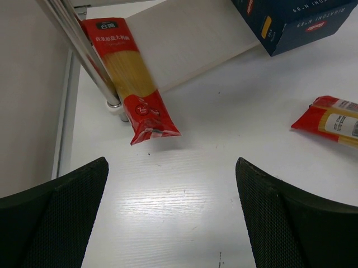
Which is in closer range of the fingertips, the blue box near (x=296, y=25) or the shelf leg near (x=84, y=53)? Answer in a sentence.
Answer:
It would be the shelf leg.
